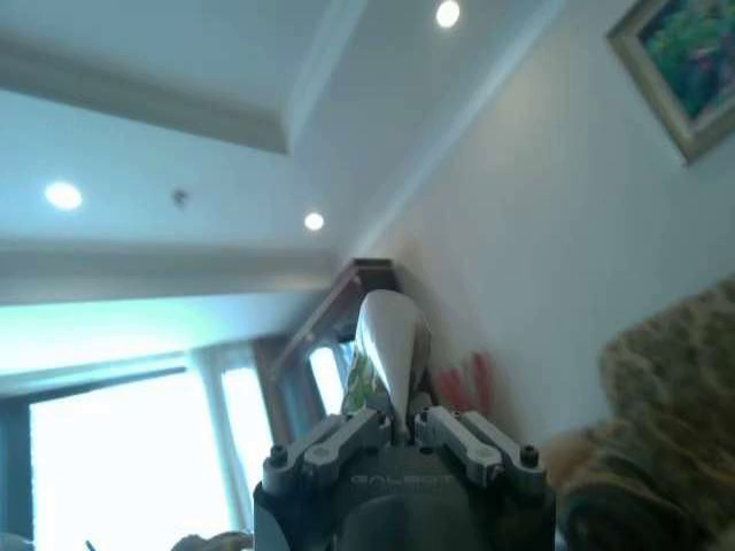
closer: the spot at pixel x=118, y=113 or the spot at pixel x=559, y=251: The spot at pixel x=118, y=113
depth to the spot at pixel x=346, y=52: 2.04m
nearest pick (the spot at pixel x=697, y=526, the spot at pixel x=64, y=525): The spot at pixel x=697, y=526
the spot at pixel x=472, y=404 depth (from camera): 2.41m
